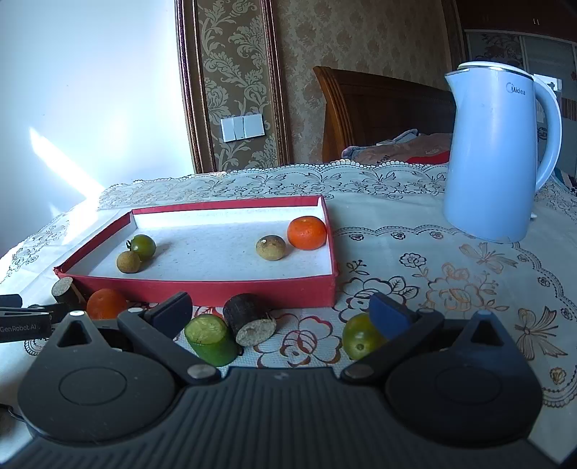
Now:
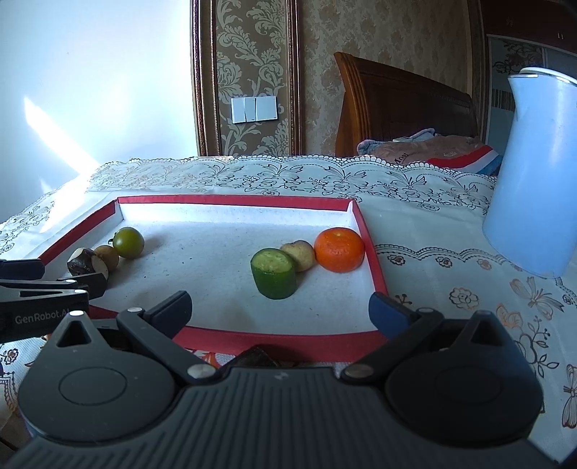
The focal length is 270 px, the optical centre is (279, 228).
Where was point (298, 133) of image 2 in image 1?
[285, 146]
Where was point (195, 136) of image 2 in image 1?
[191, 156]
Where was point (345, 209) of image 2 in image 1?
[316, 204]
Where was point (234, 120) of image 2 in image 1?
[225, 139]
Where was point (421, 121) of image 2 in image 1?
[403, 124]
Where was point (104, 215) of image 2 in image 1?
[121, 224]
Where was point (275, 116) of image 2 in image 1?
[262, 132]
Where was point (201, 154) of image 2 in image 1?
[197, 172]
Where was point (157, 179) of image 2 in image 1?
[160, 196]
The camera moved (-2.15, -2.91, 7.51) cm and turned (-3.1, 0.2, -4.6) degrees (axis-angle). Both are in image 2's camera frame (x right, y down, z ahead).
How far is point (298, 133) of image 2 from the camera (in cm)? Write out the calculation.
In image 1: (285, 146)
Lens distortion: small
Corrected for the turn = (285, 146) rotated by (3.1, -0.2, 4.6) degrees = (291, 131)
Disparity in x = 291 - 298 = -7 px, too small to triangulate
Depth ≈ 101.2 cm
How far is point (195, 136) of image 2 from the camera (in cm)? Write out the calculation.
In image 1: (191, 156)
Lens distortion: too large to triangulate
Depth ≈ 80.3 cm
